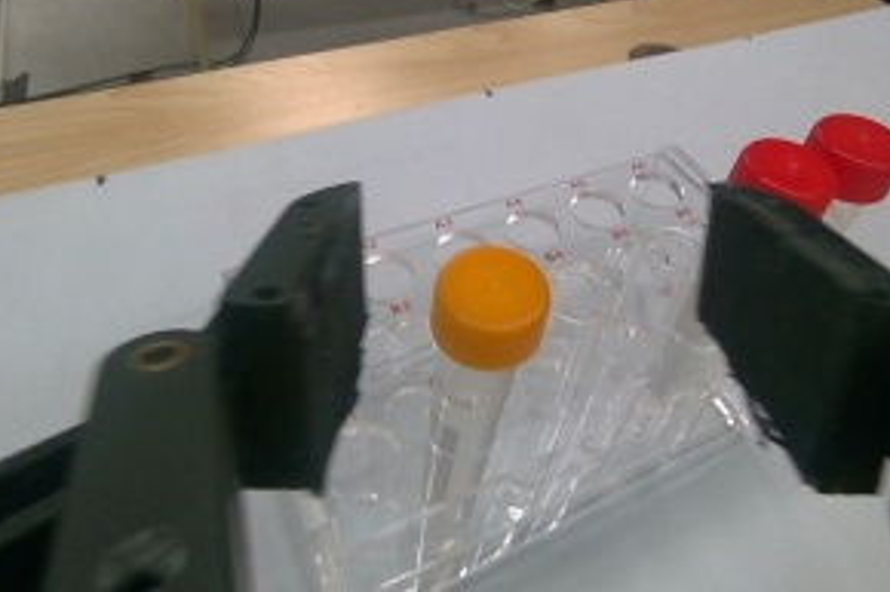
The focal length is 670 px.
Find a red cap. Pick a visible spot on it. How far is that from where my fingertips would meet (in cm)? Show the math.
Where the fingertips would meet: at (525, 235), depth ≈ 11.2 cm
Red cap: at (860, 148), depth ≈ 14.7 cm
Forward = object depth - fingertip depth = 14.7 - 11.2 = 3.5 cm
Right of the fingertips ≈ 7.8 cm
Down from the fingertips ≈ -1.9 cm
Distance = sqrt(forward^2 + right^2 + down^2) = sqrt(3.5^2 + 7.8^2 + (-1.9)^2) = 8.8 cm
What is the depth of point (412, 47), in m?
0.441
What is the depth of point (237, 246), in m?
0.281
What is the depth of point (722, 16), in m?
0.513
